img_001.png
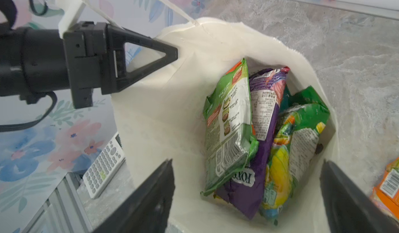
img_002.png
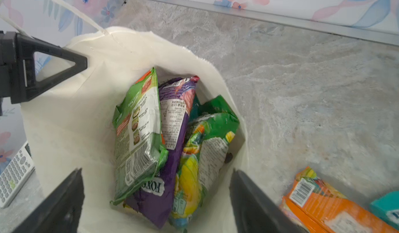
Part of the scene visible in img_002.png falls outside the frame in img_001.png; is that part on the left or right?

right

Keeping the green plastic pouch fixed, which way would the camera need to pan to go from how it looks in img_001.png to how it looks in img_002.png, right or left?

right

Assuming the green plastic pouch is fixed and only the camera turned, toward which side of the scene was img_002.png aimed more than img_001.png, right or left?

right

